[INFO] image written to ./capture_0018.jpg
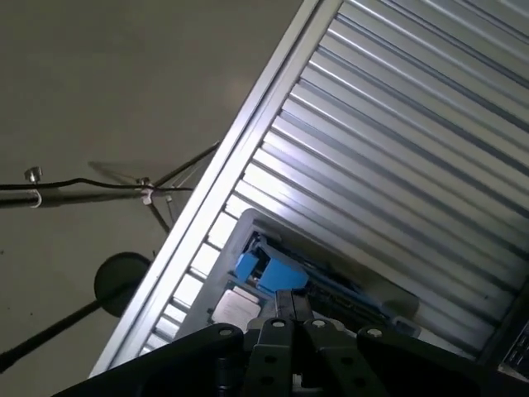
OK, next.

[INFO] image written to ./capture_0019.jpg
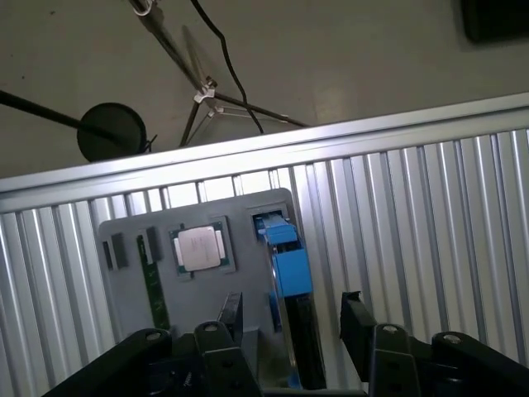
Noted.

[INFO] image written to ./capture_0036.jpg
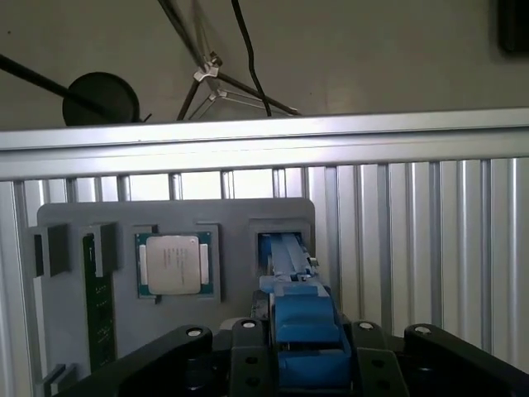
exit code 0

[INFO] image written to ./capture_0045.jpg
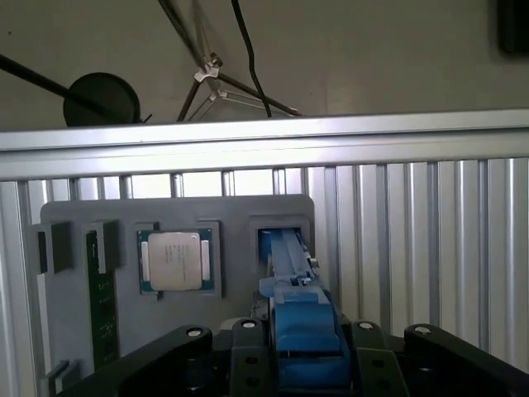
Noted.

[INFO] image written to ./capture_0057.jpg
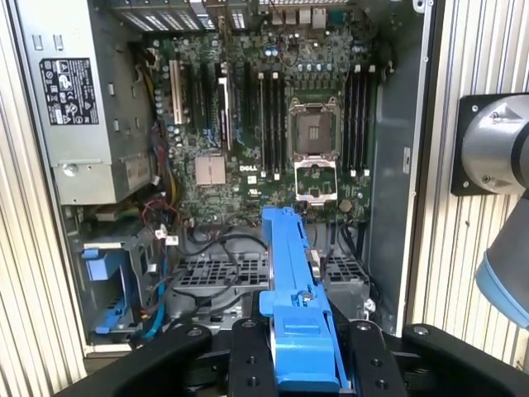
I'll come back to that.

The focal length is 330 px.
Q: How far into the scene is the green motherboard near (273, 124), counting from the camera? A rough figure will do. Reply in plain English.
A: Somewhere near 485 mm.
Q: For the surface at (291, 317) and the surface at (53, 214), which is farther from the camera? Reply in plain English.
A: The surface at (53, 214), by depth.
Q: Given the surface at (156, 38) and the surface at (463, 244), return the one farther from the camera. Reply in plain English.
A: The surface at (463, 244).
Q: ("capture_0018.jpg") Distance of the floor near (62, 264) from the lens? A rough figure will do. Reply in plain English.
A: The floor near (62, 264) sits about 1203 mm away.
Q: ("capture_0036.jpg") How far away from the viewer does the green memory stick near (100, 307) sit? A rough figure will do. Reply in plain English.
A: About 233 mm.
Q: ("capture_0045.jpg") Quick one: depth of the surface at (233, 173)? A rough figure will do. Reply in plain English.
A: It's about 259 mm away.
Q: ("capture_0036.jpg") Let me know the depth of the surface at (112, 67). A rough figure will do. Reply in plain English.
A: 1057 mm or so.
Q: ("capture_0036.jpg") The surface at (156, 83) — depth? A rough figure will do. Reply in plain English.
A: The depth is 1055 mm.
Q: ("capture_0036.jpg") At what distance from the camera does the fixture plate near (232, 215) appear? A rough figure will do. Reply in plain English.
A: About 248 mm.
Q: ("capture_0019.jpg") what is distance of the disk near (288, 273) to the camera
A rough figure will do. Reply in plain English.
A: Maybe 194 mm.
